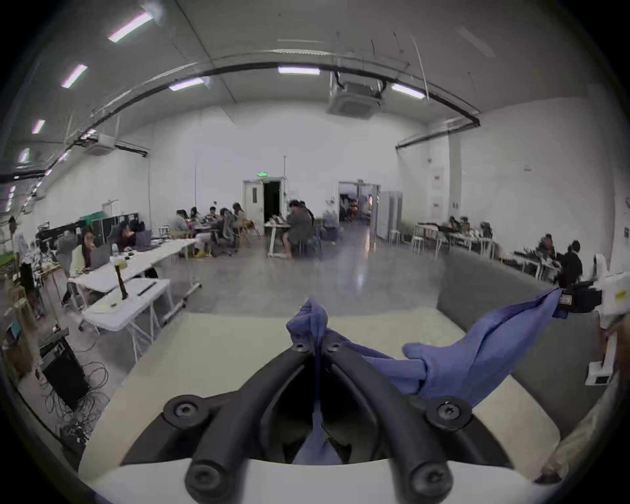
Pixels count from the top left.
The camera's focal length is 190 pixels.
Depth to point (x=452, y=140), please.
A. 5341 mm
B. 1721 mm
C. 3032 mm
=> A
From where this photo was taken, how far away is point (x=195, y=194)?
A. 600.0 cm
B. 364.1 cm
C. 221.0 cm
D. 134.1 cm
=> A
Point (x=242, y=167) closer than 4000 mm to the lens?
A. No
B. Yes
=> A
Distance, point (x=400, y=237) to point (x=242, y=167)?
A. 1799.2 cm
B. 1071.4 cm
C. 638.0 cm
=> C
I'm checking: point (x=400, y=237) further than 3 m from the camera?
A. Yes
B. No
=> A
